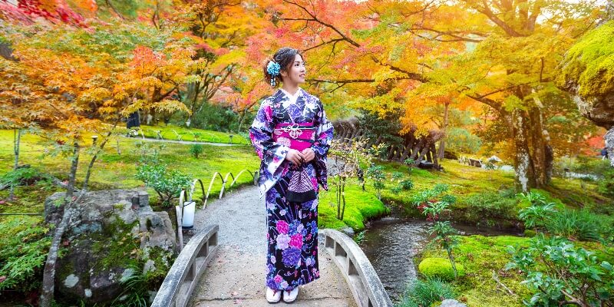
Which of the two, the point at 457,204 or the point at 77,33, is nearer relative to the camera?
the point at 77,33

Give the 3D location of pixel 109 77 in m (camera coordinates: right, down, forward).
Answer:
(-2.60, -0.99, 4.39)

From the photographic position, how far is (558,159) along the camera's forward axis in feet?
51.6

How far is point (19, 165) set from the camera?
276 inches

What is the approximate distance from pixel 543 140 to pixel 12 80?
13109 millimetres

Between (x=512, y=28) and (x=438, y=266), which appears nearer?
(x=438, y=266)

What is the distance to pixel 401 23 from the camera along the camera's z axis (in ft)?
23.4

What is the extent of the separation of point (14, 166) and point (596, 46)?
975cm

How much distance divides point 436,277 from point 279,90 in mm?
3709

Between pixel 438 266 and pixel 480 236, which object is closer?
pixel 438 266

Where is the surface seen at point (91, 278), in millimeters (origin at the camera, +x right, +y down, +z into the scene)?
(-2430, 1416, 3766)

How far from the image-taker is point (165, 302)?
86.4 inches

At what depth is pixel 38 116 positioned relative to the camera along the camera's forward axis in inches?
175

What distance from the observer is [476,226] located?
8.22 m

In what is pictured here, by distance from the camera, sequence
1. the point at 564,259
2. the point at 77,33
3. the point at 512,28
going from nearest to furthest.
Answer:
the point at 564,259, the point at 77,33, the point at 512,28

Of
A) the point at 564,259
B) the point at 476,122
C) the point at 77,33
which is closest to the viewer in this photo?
the point at 564,259

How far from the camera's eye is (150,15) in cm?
1434

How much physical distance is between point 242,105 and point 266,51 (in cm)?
1096

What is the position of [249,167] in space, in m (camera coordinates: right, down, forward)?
(-1.98, 0.48, 11.39)

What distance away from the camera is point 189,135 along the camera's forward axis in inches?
690

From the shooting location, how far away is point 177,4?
1509 cm

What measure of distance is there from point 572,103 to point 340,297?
33.0 ft

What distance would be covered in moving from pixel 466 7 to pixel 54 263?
900cm
